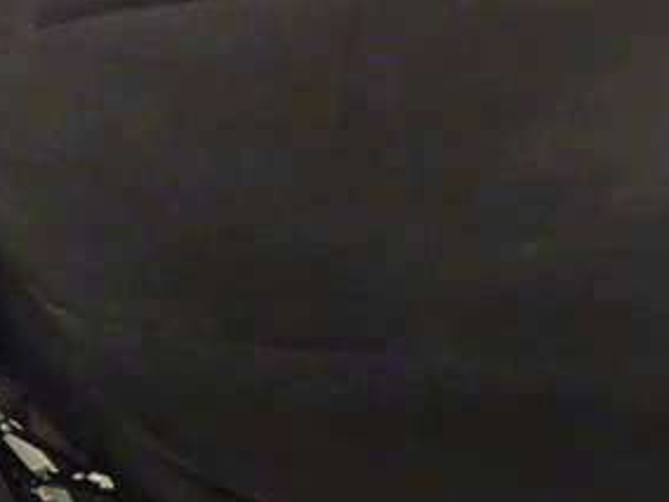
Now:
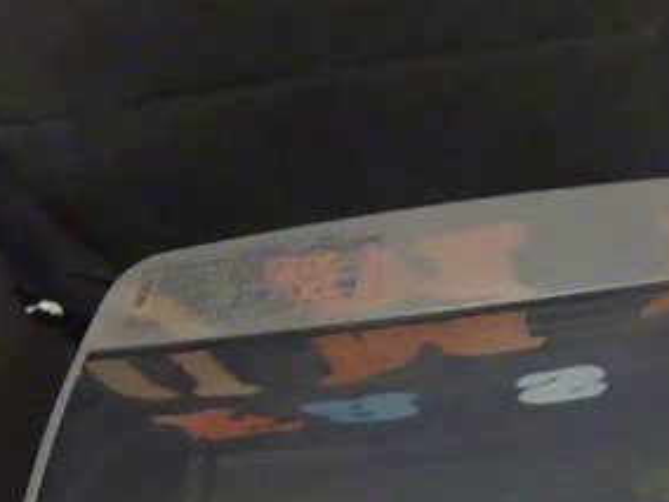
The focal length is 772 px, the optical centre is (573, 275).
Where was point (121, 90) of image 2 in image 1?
[198, 326]
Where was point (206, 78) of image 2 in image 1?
[296, 335]
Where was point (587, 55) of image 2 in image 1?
out of view
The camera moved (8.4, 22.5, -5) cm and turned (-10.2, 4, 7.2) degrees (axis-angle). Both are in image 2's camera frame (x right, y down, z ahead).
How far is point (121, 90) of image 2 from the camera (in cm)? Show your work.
Same point in image 1: (198, 326)
Lens distortion: too large to triangulate
Depth by eye ~ 75.1 cm
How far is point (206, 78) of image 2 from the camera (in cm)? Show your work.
Same point in image 1: (296, 335)
Lens distortion: too large to triangulate
Depth by eye ~ 75.6 cm
